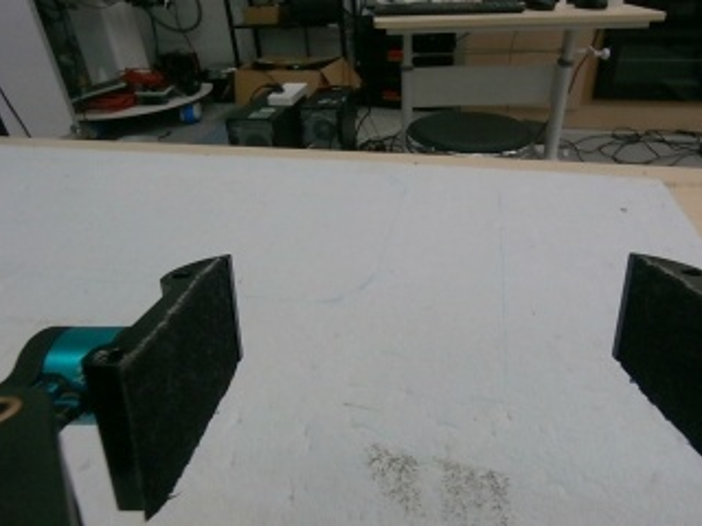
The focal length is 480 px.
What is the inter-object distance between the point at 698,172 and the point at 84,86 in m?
3.164

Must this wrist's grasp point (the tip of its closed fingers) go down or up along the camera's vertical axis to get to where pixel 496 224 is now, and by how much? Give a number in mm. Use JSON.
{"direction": "up", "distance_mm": 33}

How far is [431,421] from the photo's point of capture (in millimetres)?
189

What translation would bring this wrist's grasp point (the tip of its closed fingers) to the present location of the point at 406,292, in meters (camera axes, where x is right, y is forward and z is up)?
(0.016, 0.149, -0.010)

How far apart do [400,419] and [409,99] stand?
1.784 metres

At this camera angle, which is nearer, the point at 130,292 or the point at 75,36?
the point at 130,292

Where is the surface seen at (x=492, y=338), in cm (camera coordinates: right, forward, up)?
(6.8, 22.6, -3.6)

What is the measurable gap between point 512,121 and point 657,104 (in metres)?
1.644

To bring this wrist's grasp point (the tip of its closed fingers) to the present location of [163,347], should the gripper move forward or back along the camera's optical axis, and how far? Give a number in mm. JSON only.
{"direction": "back", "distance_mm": 38}

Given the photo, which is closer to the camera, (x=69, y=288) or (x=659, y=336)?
(x=659, y=336)

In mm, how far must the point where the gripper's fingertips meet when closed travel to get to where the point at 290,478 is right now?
101

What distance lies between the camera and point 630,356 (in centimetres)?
9.9

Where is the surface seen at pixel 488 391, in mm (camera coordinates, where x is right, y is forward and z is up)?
(58, 199, -54)

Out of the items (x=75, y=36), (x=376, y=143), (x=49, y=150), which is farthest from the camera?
(x=75, y=36)

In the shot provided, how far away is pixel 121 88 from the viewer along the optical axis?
111.04 inches

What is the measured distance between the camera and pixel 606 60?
230.6cm

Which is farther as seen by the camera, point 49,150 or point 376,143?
point 376,143

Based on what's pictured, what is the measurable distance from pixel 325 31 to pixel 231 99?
0.786 meters

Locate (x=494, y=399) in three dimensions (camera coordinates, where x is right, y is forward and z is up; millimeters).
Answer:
(60, 195, -57)

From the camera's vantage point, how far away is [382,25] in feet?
4.368

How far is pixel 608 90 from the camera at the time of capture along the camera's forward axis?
2385 mm

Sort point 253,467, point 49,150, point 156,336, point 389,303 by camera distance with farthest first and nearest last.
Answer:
point 49,150, point 389,303, point 253,467, point 156,336

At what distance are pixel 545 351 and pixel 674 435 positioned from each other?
0.059 metres

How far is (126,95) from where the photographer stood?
2.802 meters

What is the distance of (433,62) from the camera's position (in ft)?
8.160

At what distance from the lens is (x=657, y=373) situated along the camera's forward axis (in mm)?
89

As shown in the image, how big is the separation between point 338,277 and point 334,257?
0.021 meters
